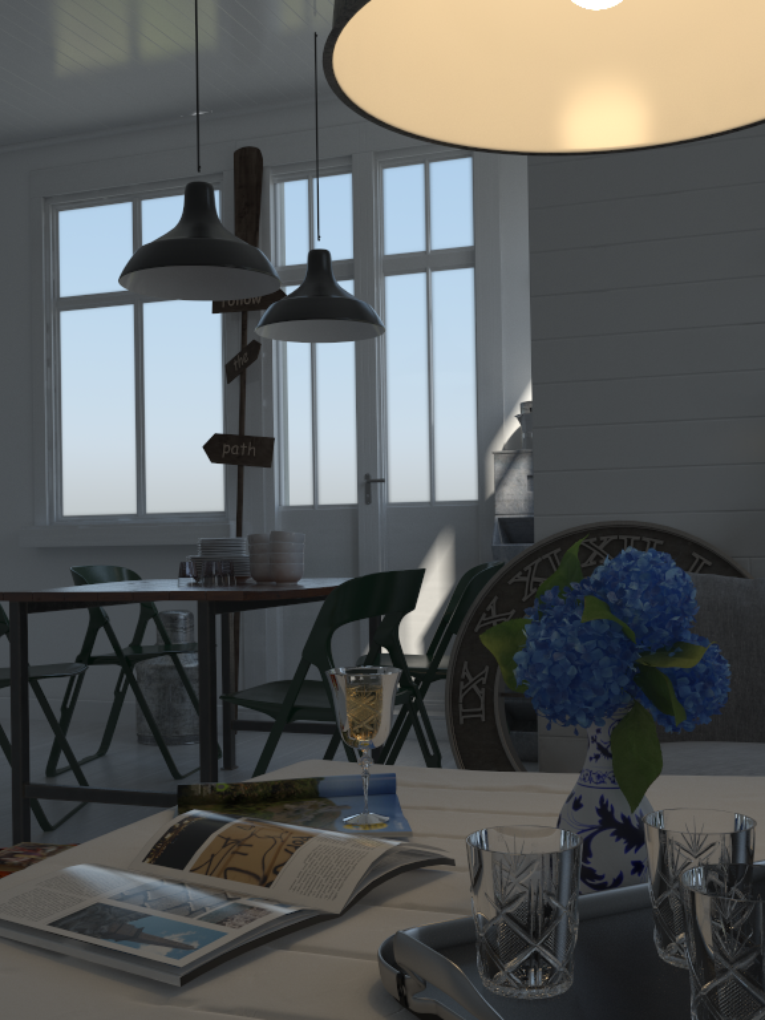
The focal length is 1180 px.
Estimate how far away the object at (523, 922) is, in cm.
95.0
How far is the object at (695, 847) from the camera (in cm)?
100.2
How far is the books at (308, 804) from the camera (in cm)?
153.2
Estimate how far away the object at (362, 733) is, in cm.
149.5
